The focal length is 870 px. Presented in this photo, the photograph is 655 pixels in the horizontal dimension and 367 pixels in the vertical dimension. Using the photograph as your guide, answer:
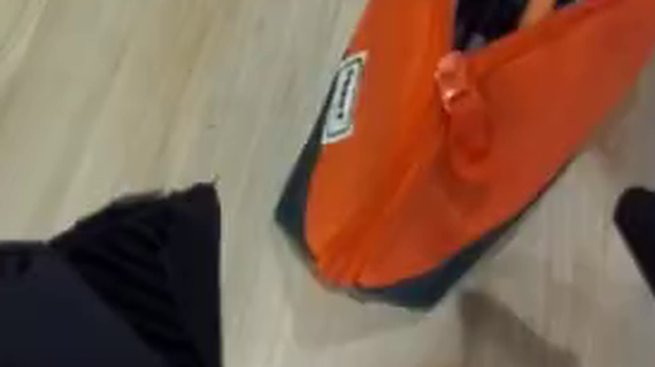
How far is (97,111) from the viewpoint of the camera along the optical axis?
39.1 cm

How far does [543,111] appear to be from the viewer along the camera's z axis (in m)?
0.327

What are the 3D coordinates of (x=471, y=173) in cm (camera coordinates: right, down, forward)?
(4.8, -0.4, 30.7)

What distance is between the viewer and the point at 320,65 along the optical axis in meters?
0.404

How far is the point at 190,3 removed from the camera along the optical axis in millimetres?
412

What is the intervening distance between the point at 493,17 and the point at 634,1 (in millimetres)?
66

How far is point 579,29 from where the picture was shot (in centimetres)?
31.5

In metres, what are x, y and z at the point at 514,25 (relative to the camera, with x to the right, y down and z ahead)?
(0.077, -0.066, 0.372)

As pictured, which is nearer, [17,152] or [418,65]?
[418,65]

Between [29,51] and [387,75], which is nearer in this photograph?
[387,75]

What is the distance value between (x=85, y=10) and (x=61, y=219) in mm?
105

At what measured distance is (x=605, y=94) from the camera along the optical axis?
34.9 cm

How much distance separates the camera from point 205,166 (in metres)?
0.385

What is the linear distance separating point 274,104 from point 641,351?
0.598 ft

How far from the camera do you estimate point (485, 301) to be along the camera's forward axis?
37.3cm

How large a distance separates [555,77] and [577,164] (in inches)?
3.30
